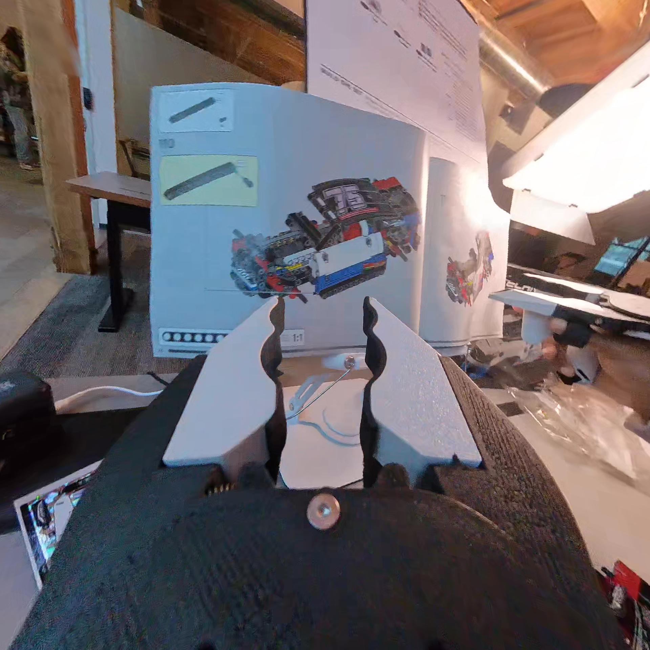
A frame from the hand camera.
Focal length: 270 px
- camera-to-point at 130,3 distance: 2.72 m
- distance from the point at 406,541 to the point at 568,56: 5.47 m
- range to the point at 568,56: 3.30 m
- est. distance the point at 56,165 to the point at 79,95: 0.44 m
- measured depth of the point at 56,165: 1.62 m
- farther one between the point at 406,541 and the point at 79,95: the point at 79,95
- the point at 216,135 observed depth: 0.19 m
